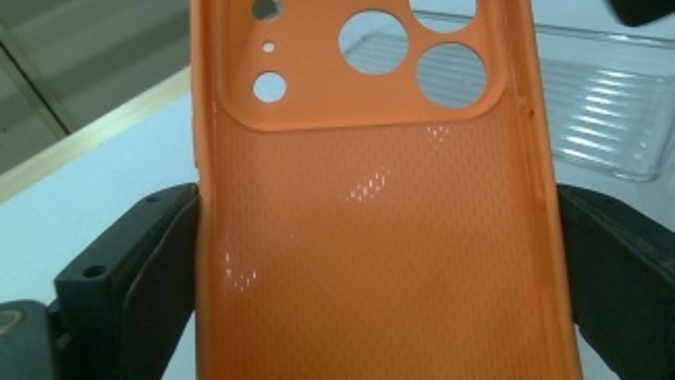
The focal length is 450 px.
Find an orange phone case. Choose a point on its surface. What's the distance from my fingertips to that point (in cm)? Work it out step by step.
Where the fingertips would meet: at (371, 208), depth ≈ 11.2 cm
Orange phone case: at (383, 316), depth ≈ 8.6 cm
Forward = object depth - fingertip depth = 8.6 - 11.2 = -2.6 cm
Right of the fingertips ≈ 0.0 cm
Down from the fingertips ≈ 1.9 cm
Distance = sqrt(forward^2 + right^2 + down^2) = sqrt((-2.6)^2 + 0.0^2 + 1.9^2) = 3.2 cm
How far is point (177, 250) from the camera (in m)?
0.08
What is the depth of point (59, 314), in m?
0.06
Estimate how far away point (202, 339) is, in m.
0.08
